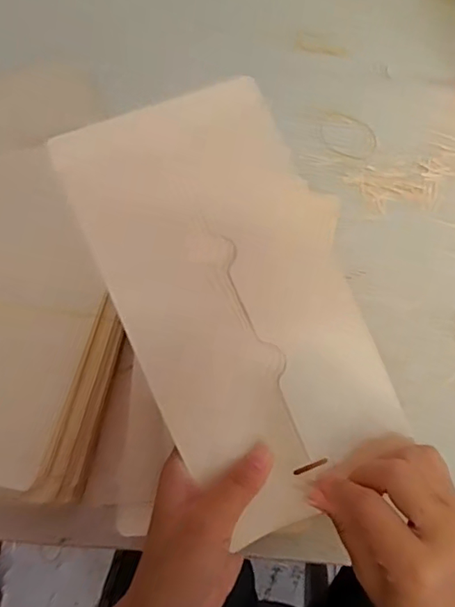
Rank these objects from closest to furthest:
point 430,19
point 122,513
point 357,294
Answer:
point 122,513 < point 357,294 < point 430,19

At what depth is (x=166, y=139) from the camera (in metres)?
0.298

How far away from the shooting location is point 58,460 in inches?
14.76

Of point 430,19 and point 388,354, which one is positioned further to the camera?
point 430,19

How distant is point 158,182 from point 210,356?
10.3 cm

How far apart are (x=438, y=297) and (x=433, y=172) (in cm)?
12.5

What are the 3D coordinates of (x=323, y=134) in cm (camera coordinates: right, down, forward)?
(9.3, -16.1, 47.4)

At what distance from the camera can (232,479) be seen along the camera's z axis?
11.05 inches

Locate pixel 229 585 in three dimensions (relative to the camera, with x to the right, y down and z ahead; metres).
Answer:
(0.004, 0.163, 0.301)

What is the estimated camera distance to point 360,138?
47.3 cm

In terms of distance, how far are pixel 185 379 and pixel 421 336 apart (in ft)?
0.712

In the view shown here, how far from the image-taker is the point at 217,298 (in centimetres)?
29.7

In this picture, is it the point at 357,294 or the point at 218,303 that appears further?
the point at 357,294

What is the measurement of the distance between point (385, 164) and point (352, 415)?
0.877ft

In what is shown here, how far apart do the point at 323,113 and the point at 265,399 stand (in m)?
0.313

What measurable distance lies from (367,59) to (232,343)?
1.237ft

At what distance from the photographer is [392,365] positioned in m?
0.401

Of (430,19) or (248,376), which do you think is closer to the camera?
(248,376)

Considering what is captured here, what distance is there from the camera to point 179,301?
0.295 m

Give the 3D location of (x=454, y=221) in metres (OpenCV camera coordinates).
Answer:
(0.208, -0.075, 0.438)

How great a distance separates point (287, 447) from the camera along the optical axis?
295 mm

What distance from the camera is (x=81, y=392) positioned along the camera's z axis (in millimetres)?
389

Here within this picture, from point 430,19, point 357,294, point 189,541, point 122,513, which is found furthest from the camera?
point 430,19
